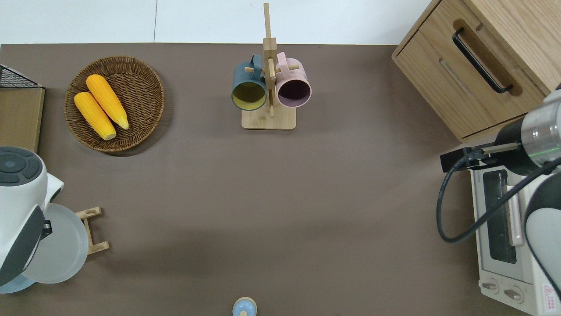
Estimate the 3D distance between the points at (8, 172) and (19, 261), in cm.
11.4
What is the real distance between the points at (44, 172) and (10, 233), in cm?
8.8
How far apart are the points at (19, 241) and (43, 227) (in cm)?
25.1
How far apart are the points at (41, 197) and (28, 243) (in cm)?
7.7
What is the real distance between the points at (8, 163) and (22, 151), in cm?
2.7
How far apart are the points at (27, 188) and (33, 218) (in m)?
0.046
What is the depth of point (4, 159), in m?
0.389
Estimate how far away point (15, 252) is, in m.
0.380
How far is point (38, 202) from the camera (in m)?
0.446
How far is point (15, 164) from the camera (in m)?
0.393
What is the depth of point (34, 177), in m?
0.400
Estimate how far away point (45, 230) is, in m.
0.597
